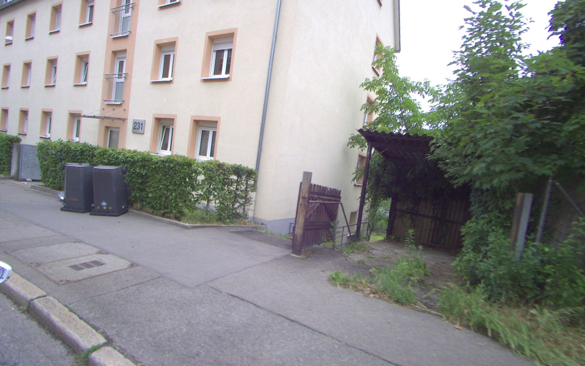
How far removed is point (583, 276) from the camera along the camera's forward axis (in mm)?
3032

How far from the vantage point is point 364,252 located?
6.49 metres

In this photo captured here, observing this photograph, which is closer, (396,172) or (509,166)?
(509,166)

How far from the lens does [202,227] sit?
6267 millimetres

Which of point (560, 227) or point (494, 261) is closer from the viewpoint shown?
point (494, 261)

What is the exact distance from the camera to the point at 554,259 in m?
3.25

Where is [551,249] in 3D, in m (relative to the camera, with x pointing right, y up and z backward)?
(2.74, -0.59, -3.20)

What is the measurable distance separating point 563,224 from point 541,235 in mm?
377

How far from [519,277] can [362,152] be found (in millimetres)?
11274

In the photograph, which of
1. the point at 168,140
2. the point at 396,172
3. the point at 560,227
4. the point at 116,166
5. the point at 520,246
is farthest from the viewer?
the point at 168,140

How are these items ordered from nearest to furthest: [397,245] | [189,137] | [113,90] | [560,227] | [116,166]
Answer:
[560,227], [116,166], [397,245], [189,137], [113,90]

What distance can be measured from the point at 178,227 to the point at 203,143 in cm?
509

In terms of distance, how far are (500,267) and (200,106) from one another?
9090mm

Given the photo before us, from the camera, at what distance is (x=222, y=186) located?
22.8ft

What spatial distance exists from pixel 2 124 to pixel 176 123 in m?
17.0

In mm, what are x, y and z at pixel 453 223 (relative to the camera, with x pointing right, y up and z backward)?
(5330, -1036, -10052)

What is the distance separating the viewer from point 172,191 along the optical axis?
248 inches

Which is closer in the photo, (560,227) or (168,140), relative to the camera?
(560,227)

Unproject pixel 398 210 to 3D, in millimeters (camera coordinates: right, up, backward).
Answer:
(3770, -654, -10771)

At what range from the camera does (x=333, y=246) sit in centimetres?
619

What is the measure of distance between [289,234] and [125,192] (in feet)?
13.7

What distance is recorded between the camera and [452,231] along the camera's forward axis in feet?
33.1

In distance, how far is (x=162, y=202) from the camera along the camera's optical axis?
6.47 metres
